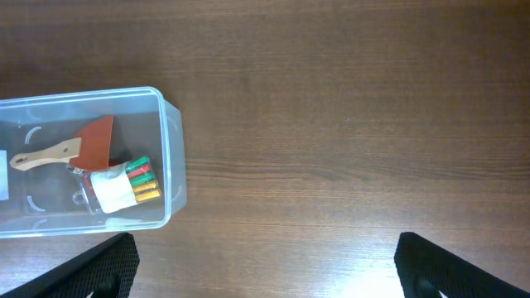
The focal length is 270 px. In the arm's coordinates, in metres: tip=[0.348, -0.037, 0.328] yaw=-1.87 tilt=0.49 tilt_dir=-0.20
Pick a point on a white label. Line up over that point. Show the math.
White label: pixel (111, 185)
Spot straight below the gripper: (274, 182)
Offset right in the image: about -0.243 m
Offset up in the image: about -0.004 m
Image right, in the arm's axes = (cos(yaw), sin(yaw)) = (cos(-1.87), sin(-1.87)) = (-0.295, -0.956)
Image up, in the arm's axes = (-sin(yaw), cos(yaw)) = (0.956, -0.295)
Move = offset right * image right + offset up * image up = -0.243 * (-0.295, -0.956) + (-0.004) * (0.956, -0.295) = (0.068, 0.233) m
Target = tip + move = (0.348, -0.037) + (0.068, 0.233) = (0.416, 0.196) m
Length of the move = sqrt(0.068^2 + 0.233^2) = 0.243 m
Already lined up (within 0.02 m)? 0.243 >= 0.02, so no
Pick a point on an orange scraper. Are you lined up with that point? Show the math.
Orange scraper: pixel (84, 151)
Spot straight below the gripper: (274, 182)
Offset right in the image: about -0.303 m
Offset up in the image: about 0.047 m
Image right, in the arm's axes = (cos(yaw), sin(yaw)) = (cos(-1.87), sin(-1.87)) = (-0.295, -0.956)
Image up, in the arm's axes = (-sin(yaw), cos(yaw)) = (0.956, -0.295)
Move = offset right * image right + offset up * image up = -0.303 * (-0.295, -0.956) + 0.047 * (0.956, -0.295) = (0.134, 0.276) m
Target = tip + move = (0.348, -0.037) + (0.134, 0.276) = (0.482, 0.239) m
Length of the move = sqrt(0.134^2 + 0.276^2) = 0.307 m
Lined up (within 0.02 m)? 0.307 >= 0.02, so no
